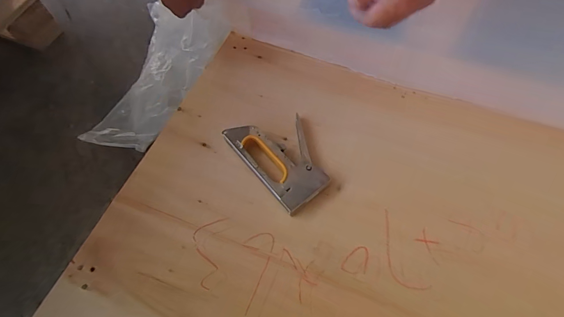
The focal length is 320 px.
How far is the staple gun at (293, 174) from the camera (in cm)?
50.3
